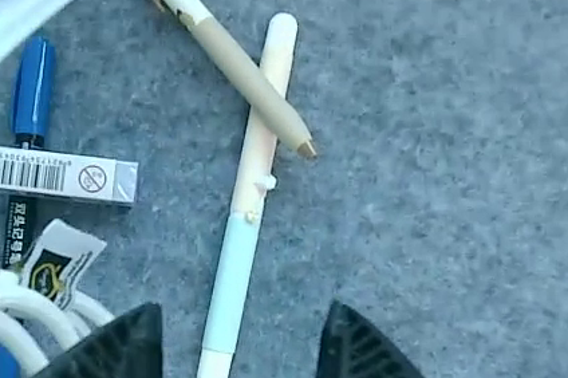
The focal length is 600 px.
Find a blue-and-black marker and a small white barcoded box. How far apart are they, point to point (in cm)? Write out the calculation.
Blue-and-black marker: pixel (34, 90), depth ≈ 24.1 cm
Small white barcoded box: pixel (52, 174), depth ≈ 22.1 cm
Offset in the image plane ≈ 3.7 cm
Depth offset = 24.1 − 22.1 = 2.0 cm
Straight-line distance = √(offset in the image plane² + depth offset²) = √(3.7² + 2.0²) = 4.2 cm
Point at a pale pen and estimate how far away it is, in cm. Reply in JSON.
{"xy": [244, 208], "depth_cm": 22.4}
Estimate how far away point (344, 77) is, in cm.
23.2
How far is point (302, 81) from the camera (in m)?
0.23
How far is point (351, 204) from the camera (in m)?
0.22
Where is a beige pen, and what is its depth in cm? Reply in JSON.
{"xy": [217, 48], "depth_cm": 22.4}
